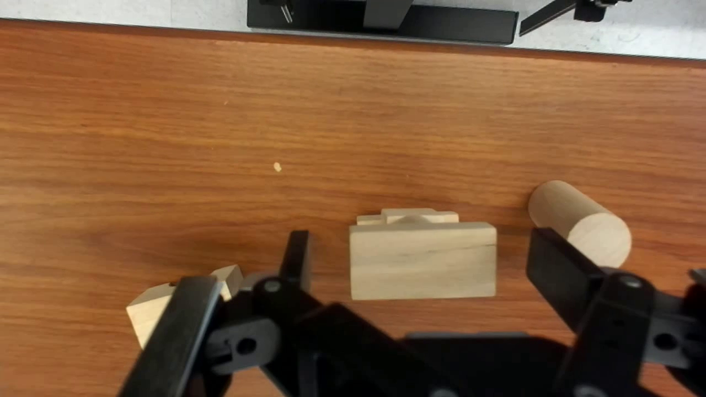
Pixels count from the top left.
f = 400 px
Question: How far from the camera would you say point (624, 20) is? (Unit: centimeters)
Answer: Around 94 cm

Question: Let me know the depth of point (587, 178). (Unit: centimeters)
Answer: Around 25 cm

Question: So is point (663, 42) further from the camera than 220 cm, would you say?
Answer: No

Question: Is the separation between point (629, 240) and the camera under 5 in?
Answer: No

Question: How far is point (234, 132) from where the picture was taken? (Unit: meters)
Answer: Around 0.25 m

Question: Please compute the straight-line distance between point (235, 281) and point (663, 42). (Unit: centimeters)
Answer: Around 115 cm

